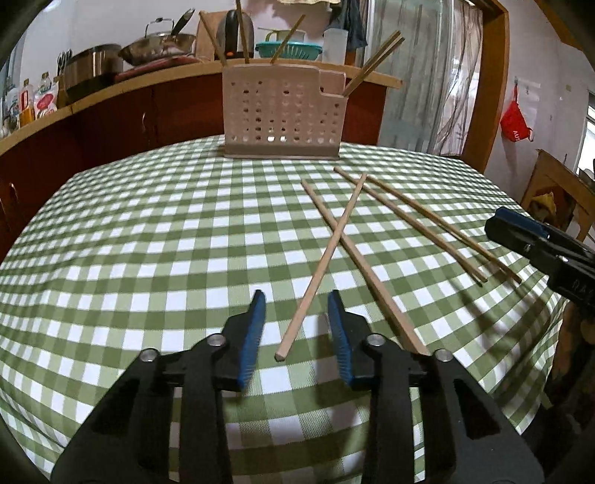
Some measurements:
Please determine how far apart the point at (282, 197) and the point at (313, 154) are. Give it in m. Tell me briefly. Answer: Close to 0.135 m.
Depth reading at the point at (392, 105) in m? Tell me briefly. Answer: About 1.352 m from the camera.
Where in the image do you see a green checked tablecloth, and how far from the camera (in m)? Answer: (149, 231), 0.183 m
